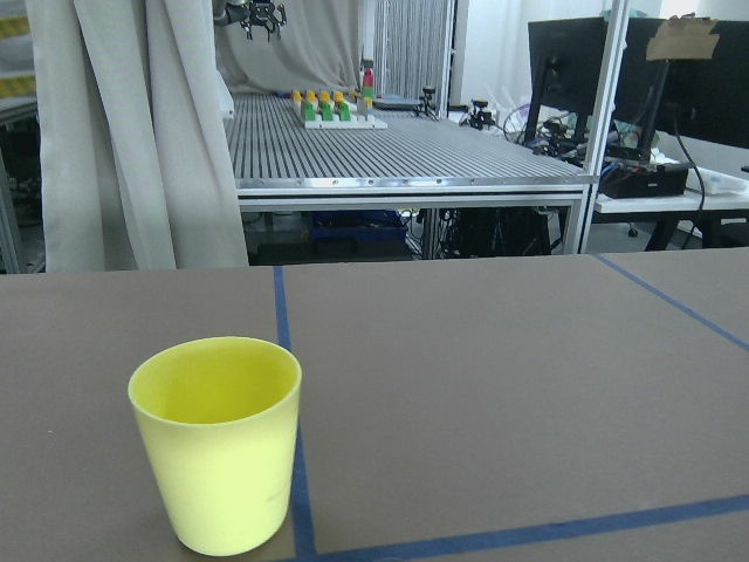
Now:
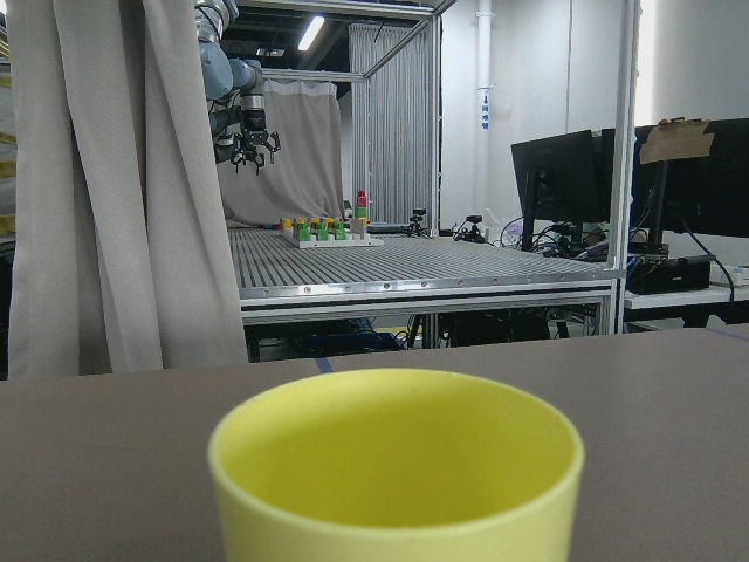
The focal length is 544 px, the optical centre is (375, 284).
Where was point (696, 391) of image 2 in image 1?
[537, 313]
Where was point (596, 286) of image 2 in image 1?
[568, 190]
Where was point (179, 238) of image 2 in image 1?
[182, 134]
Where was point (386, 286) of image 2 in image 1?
[370, 182]
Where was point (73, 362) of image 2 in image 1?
[98, 239]
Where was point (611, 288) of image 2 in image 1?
[583, 193]
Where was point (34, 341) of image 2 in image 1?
[64, 220]
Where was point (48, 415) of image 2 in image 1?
[81, 303]
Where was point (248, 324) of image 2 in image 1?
[247, 211]
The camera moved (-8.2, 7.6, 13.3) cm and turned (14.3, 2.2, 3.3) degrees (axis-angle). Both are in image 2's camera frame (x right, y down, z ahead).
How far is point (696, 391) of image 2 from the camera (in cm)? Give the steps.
Match in image 1: (537, 313)
Lens distortion: small
With the camera's turn undone = (537, 313) rotated by (-14.3, -2.2, -3.3) degrees = (526, 443)
Parallax in x = 526 − 696 = -170 px
Pixels from centre = 526 − 375 = 151 px
Depth = (focal length × move right − pixels from centre × move ahead) ÷ parallax = (544 × (-8.2) − 151 × 13.3) ÷ (-170) = (-4460.8 − 2008.3) ÷ (-170) = -6469.1 ÷ (-170) = 38.1 cm
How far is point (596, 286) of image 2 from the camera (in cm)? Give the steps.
Match in image 1: (568, 190)
Lens distortion: small
With the camera's turn undone = (568, 190) rotated by (-14.3, -2.2, -3.3) degrees = (541, 317)
Parallax in x = 541 − 596 = -55 px
Pixels from centre = 541 − 375 = 166 px
Depth = (focal length × move right − pixels from centre × move ahead) ÷ parallax = (544 × (-8.2) − 166 × 13.3) ÷ (-55) = (-4460.8 − 2207.8) ÷ (-55) = -6668.6 ÷ (-55) = 121.2 cm
